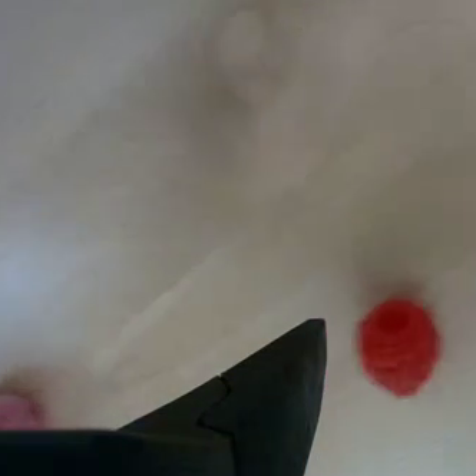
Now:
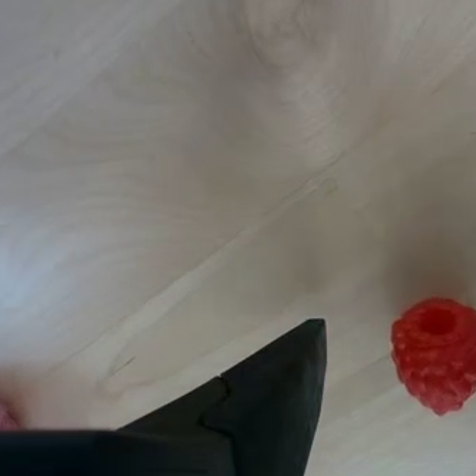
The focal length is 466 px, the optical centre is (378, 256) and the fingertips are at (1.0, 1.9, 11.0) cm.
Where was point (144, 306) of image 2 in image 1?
[143, 309]
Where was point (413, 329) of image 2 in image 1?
[372, 328]
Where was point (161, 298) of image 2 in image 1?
[157, 303]
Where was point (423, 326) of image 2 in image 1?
[380, 325]
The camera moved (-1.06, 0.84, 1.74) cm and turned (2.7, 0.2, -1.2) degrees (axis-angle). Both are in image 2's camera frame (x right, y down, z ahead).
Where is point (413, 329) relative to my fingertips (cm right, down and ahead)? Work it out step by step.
In image 1: (372, 328)
Lens distortion: small
Corrected for the turn = (372, 328) rotated by (-2.7, -0.2, 1.2) degrees = (369, 351)
Parallax in x = 369 - 413 = -44 px
Pixels from centre = 369 - 378 = -9 px
Depth = (focal length * move right - pixels from centre * move ahead) / parallax = (466 * (-1.06) - (-9) * 1.74) / (-44) = (-493.96 - (-15.66)) / (-44) = -478.3 / (-44) = 10.9 cm
Right of the camera = (x - centre x) * depth / focal length = (413 - 378) * 10.9 / 466 = 0.8 cm
Down from the camera = (y - centre y) * depth / focal length = (329 - 256) * 10.9 / 466 = 1.7 cm
Offset = (right, down, depth) - fingertips = (0.8, 1.7, 10.9) - (1.0, 1.9, 11.0) = (-0.2, -0.2, -0.1) cm
Between the fingers? yes
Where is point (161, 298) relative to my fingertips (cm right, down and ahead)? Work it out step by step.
In image 1: (157, 303)
Lens distortion: small
Corrected for the turn = (157, 303) rotated by (-2.7, -0.2, 1.2) degrees = (153, 321)
Parallax in y = 321 - 298 = 23 px
Pixels from centre = 321 - 256 = 65 px
Depth = (focal length * move down - pixels from centre * move ahead) / parallax = (466 * 0.84 - 65 * 1.74) / 23 = (391.44 - 113.1) / 23 = 278.34 / 23 = 12.1 cm
Right of the camera = (x - centre x) * depth / focal length = (161 - 378) * 12.1 / 466 = -5.6 cm
Down from the camera = (y - centre y) * depth / focal length = (298 - 256) * 12.1 / 466 = 1.1 cm
Offset = (right, down, depth) - fingertips = (-5.6, 1.1, 12.1) - (1.0, 1.9, 11.0) = (-6.6, -0.8, 1.1) cm
Between the fingers? no
